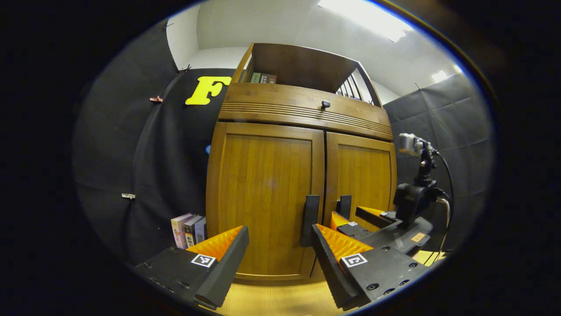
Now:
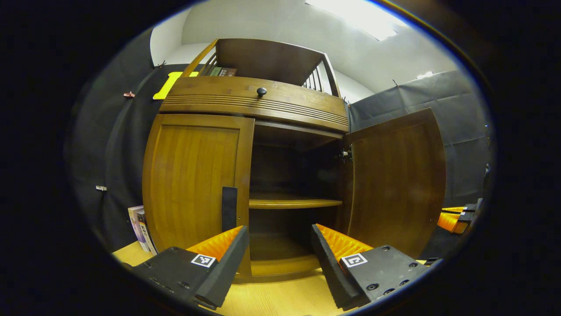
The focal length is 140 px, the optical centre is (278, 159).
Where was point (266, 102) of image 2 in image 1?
[330, 114]
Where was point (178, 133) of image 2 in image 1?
[248, 143]
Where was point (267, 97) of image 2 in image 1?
[329, 109]
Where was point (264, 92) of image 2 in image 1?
[327, 104]
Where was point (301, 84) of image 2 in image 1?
[336, 91]
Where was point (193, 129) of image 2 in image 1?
[265, 139]
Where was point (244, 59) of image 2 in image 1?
[282, 66]
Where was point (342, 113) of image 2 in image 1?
[387, 123]
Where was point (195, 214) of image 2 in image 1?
[269, 223]
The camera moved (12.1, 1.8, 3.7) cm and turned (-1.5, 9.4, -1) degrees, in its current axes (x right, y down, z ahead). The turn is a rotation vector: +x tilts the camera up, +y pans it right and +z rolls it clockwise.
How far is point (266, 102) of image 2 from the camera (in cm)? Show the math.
In image 1: (330, 114)
Lens distortion: too large to triangulate
Depth by eye ≈ 33.9 cm
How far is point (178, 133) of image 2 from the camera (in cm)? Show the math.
In image 1: (248, 143)
Lens distortion: too large to triangulate
Depth by eye ≈ 27.2 cm
